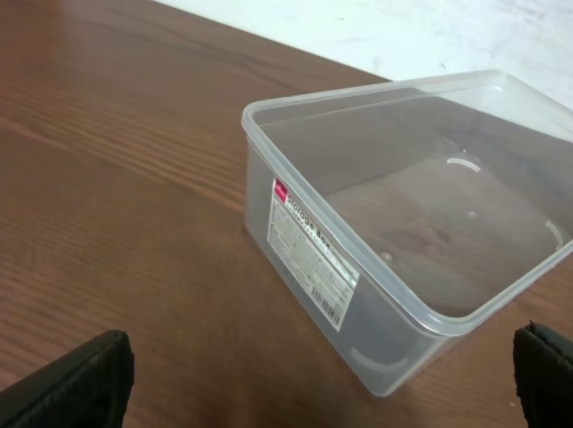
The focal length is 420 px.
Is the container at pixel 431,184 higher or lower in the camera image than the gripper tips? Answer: Higher
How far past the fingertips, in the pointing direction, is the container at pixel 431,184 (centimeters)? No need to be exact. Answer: Approximately 32 centimeters
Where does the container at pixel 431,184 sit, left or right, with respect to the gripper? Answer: Right
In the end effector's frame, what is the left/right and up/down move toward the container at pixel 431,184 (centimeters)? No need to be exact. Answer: Right 10 centimeters, then down 10 centimeters
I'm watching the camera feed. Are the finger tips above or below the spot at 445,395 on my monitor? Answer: Above
